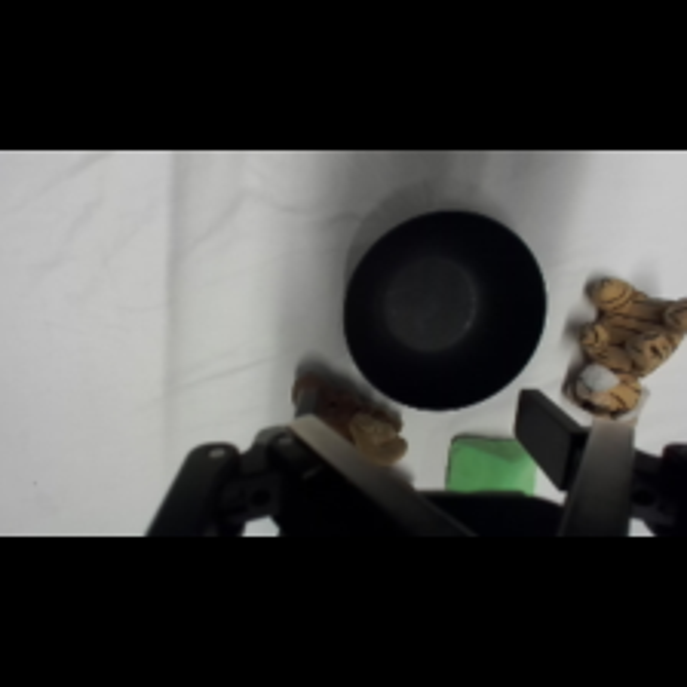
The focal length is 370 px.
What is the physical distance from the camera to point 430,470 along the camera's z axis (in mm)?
428

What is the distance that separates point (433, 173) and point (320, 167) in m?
0.107

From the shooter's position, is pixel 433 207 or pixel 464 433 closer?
pixel 433 207

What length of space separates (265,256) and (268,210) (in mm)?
43

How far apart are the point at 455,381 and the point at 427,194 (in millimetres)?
181

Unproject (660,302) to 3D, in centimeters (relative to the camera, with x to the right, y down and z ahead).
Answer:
(30.0, -4.4, 35.2)

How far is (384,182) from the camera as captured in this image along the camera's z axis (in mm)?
350

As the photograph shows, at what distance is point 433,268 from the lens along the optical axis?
1.202ft

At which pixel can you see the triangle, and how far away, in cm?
(495, 464), 38.3 cm

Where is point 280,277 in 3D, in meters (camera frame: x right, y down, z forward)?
(-0.064, -0.071, 0.371)

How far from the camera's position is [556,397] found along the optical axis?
0.406 m

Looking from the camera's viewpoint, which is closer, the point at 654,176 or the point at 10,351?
the point at 654,176

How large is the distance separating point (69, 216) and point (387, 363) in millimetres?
337

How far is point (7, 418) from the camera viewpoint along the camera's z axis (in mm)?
405

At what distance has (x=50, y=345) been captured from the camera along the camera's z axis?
38.5 cm

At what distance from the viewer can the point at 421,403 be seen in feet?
1.122

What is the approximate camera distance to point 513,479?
382mm
